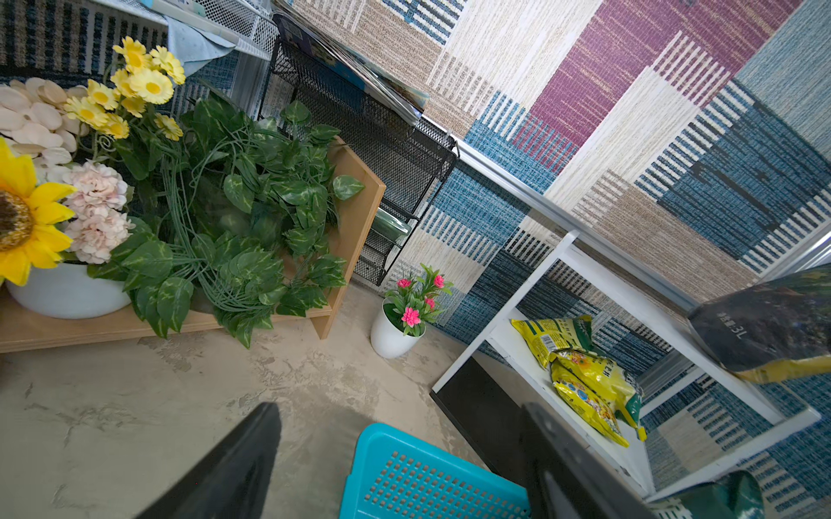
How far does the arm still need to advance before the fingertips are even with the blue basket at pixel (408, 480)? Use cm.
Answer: Around 13.1 centimetres to go.
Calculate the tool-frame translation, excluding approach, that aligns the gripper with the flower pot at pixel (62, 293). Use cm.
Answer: In gripper coordinates, pointing the fingers straight at the flower pot at pixel (62, 293) calls for a shift of 32.5 centimetres left and 7.0 centimetres down.
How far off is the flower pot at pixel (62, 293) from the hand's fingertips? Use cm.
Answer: The fingertips are 37.3 centimetres from the flower pot at pixel (62, 293).
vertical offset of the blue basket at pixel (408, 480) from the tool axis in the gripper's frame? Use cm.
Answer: Should be 29.5 centimetres down.
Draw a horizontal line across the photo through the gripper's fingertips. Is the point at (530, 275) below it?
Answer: No.
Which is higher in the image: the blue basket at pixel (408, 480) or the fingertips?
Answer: The fingertips are higher in the image.
